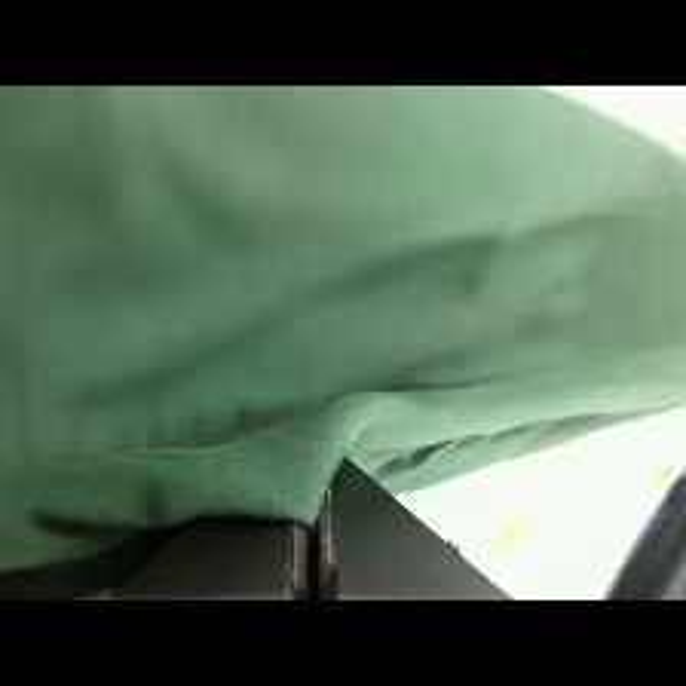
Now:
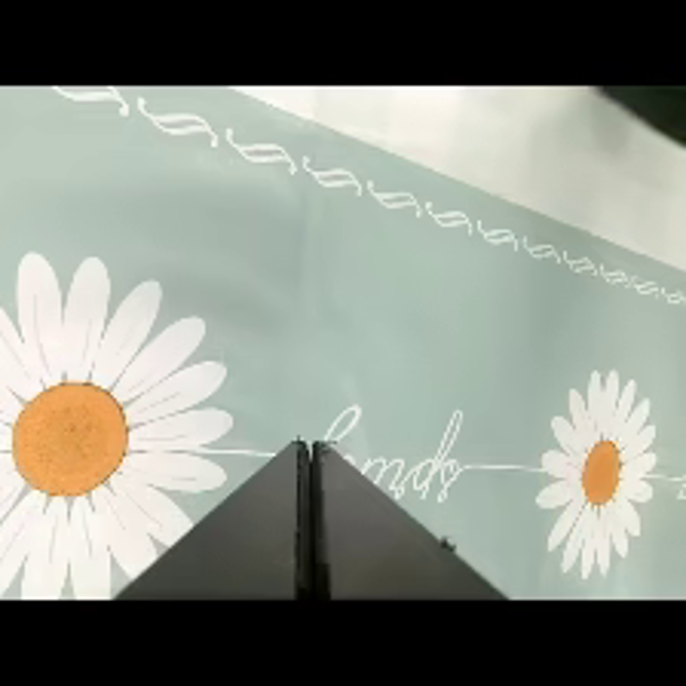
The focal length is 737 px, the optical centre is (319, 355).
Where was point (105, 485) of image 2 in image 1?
out of view
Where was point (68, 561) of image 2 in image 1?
out of view
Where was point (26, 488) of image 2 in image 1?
out of view
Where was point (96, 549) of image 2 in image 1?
out of view
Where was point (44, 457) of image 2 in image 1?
out of view
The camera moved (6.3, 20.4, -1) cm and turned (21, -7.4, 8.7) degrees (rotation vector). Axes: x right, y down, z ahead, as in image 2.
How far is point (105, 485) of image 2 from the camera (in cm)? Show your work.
Match in image 1: out of view, so can't triangulate
Estimated depth ≈ 25.1 cm
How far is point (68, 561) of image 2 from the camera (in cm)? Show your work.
Match in image 1: out of view, so can't triangulate
Estimated depth ≈ 24.5 cm
